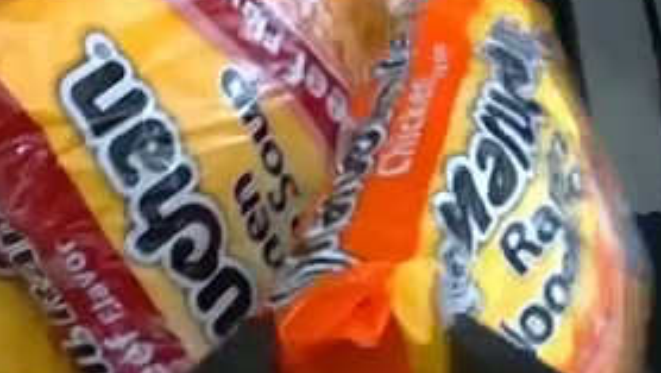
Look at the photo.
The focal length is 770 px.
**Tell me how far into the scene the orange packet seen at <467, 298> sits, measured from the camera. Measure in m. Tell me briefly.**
That's 0.110 m.

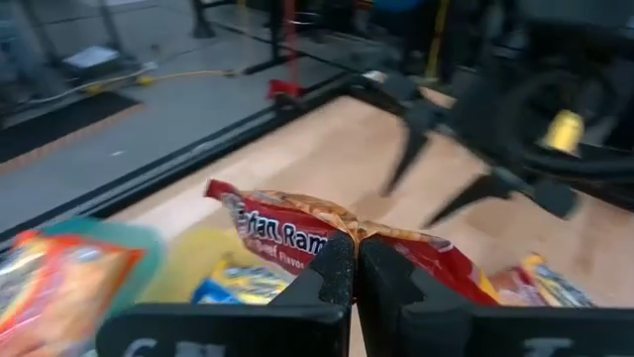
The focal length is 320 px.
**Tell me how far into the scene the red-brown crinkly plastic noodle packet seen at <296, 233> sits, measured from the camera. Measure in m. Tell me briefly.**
That's 0.124 m.

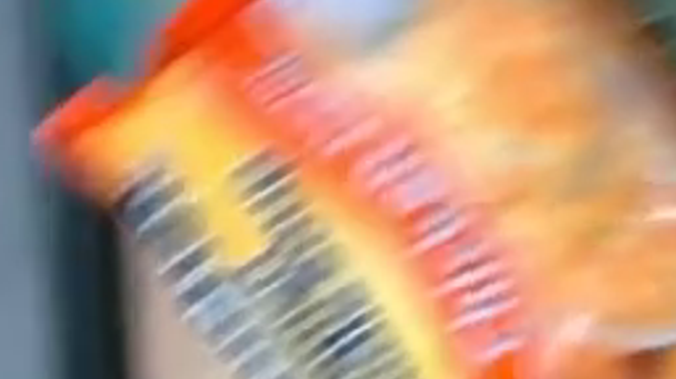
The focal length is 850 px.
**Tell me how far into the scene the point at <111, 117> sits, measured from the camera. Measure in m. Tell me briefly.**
That's 0.191 m.

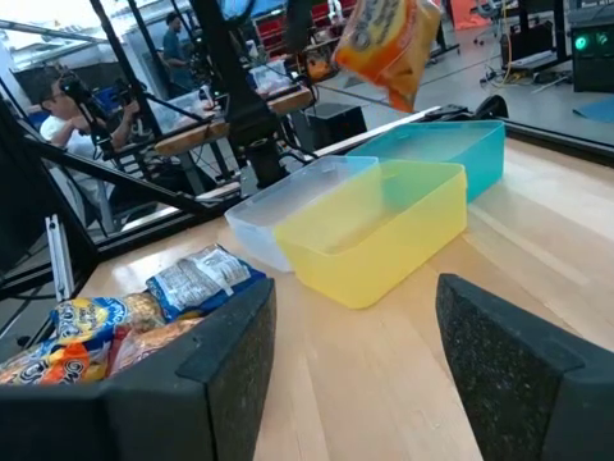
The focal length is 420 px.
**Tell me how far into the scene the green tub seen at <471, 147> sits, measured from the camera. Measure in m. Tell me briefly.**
That's 0.472 m.

